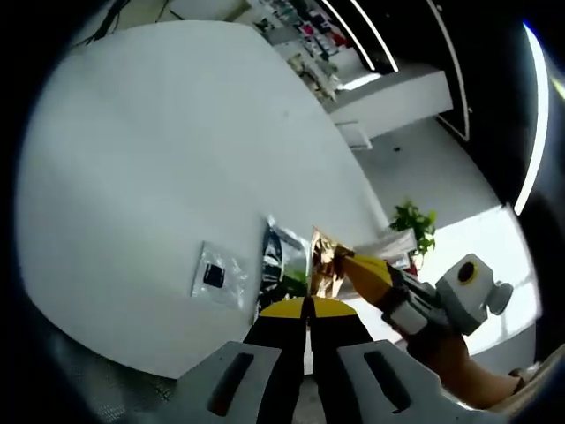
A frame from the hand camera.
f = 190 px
Query: Which is further off, the gold packet at (x=325, y=265) or the silver packet at (x=281, y=258)?
Result: The silver packet.
Query: Assess if the green plant at (x=415, y=223) is at a larger distance from the camera than the black square at (x=215, y=276). True or false?
Result: True.
Query: Next, the distance between the green plant at (x=415, y=223) and the surface at (x=440, y=124).
Result: 294.1 centimetres.
Query: Identify the one closer to the camera: the surface at (x=225, y=142) or the surface at (x=437, y=215).
Result: The surface at (x=225, y=142).
Query: Is the distance from the camera to the surface at (x=435, y=170) smaller than the distance from the camera to the surface at (x=257, y=273)? True or false?
Result: False.
Query: Taking the surface at (x=177, y=97) as the closer one, how much farther is the surface at (x=440, y=124)?
Result: 219.6 centimetres.
Query: Taking depth into account, what's the distance between the gold packet at (x=325, y=265) and the surface at (x=225, y=142)?
Result: 22.7 centimetres.
Query: Report the depth value at the surface at (x=391, y=120).
Result: 227.7 centimetres.
